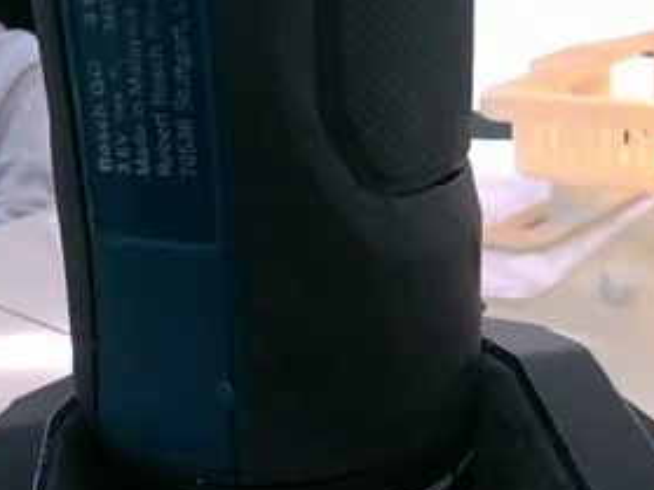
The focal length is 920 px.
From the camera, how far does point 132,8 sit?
66mm

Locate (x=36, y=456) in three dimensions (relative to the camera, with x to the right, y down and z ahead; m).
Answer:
(-0.025, 0.018, 0.075)

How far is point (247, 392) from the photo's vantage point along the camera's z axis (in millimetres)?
73

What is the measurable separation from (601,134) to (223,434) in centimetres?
39.6

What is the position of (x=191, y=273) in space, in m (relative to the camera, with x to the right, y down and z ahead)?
(-0.011, 0.002, 0.071)

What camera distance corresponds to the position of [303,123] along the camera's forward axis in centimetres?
6.7

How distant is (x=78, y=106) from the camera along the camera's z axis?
0.070m

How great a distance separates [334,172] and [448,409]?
26 mm

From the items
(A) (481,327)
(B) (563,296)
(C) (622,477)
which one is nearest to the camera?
(C) (622,477)

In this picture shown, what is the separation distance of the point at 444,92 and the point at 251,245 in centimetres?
1.9

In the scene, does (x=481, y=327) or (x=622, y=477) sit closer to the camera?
(x=622, y=477)

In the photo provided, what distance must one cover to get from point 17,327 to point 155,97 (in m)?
0.436

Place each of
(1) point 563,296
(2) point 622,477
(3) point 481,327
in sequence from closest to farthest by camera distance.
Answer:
(2) point 622,477, (3) point 481,327, (1) point 563,296

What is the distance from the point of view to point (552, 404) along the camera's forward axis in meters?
0.076

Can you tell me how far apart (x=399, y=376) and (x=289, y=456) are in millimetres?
11

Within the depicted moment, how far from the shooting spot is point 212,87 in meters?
0.066

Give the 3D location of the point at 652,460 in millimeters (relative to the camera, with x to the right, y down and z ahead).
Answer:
(24, 16, 70)

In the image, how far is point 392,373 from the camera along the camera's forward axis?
2.96 inches

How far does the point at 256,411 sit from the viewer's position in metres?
0.073

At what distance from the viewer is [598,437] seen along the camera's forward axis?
2.83 inches

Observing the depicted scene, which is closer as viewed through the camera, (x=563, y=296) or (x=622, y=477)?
(x=622, y=477)
